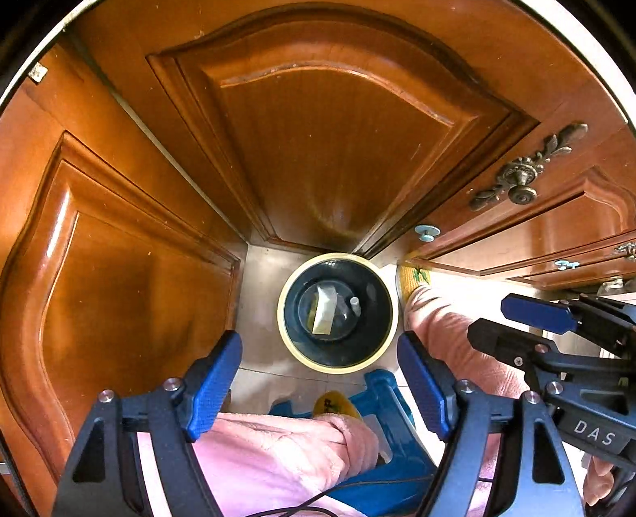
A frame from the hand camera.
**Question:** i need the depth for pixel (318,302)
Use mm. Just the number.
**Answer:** 676

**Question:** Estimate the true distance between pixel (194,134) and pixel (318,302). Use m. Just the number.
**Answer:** 0.547

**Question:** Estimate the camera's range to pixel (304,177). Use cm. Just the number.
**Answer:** 26.8

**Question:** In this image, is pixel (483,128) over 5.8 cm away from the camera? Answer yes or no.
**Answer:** Yes

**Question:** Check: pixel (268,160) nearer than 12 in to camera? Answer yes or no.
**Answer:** Yes

